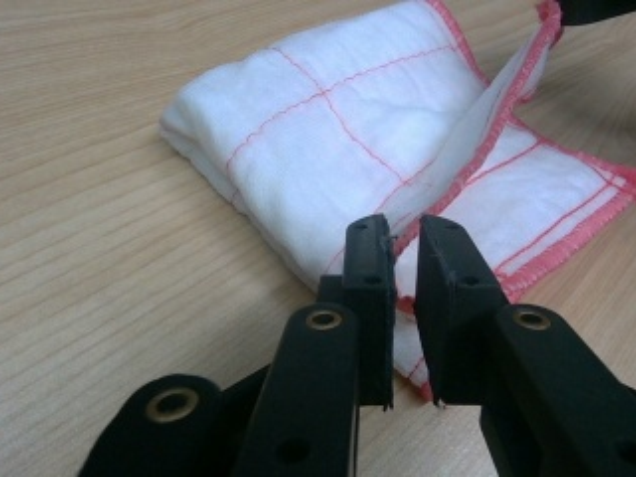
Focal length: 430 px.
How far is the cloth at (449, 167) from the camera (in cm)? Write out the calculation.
Physical span ≈ 12.7 cm
Edges: (320, 28), (546, 271)
Span in pixels = √((546 - 320)² + (271 - 28)²) = 332 px
Distance = focal length · physical span / span in pixels = 430 · 12.7 / 332 = 16.4 cm
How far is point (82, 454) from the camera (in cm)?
10.4
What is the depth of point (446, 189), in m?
0.140
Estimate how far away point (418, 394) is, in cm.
13.0
